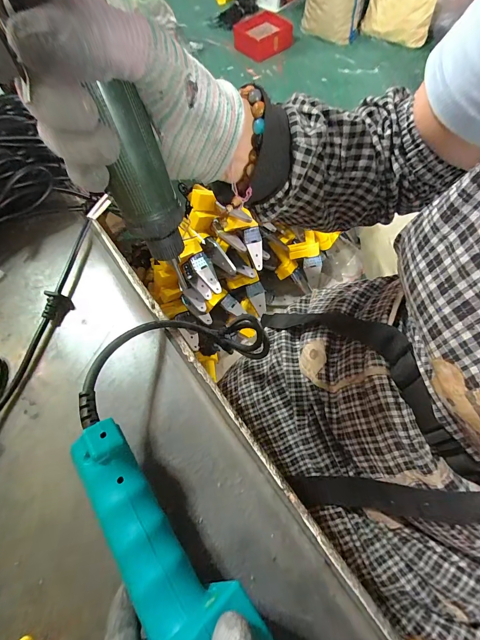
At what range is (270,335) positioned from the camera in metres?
0.478

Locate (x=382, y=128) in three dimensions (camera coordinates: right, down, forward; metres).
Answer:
(0.127, -0.171, 0.260)

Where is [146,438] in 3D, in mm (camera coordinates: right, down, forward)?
(-77, 97, 239)

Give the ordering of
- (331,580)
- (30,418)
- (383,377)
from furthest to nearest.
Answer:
1. (383,377)
2. (30,418)
3. (331,580)

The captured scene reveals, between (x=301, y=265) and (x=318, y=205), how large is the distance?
99.2 cm

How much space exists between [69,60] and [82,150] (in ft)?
0.129

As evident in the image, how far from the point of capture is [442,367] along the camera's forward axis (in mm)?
180

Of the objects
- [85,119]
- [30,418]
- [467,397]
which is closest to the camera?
[85,119]

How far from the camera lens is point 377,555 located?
0.328m

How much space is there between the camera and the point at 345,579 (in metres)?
0.201

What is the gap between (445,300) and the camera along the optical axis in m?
0.174

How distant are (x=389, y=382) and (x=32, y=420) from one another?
0.325 meters

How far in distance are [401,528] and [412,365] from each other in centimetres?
17.8

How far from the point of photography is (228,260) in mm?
1034

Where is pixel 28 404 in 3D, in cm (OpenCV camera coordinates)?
(-18.5, 7.4, 25.5)

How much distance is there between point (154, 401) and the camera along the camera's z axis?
25.2 centimetres

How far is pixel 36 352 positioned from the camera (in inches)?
10.87

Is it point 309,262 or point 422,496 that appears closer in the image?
point 422,496

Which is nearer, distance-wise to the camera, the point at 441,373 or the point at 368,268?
the point at 441,373

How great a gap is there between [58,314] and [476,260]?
1.095 feet

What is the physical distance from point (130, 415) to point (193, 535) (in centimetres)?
10.2

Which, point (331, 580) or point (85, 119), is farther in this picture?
point (331, 580)

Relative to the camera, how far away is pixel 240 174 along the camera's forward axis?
22.4cm
